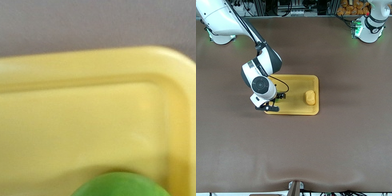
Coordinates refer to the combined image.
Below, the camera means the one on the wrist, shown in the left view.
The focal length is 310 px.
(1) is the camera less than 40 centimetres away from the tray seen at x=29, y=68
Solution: yes
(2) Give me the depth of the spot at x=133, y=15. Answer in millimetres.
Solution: That's 191 millimetres.
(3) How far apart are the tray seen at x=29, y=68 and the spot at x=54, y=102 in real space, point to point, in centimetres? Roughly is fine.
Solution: I get 4 centimetres.
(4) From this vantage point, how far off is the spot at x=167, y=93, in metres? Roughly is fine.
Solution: 0.19 metres from the camera.
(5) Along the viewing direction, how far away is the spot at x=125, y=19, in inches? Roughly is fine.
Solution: Around 8 inches.
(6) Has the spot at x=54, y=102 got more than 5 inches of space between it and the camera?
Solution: yes
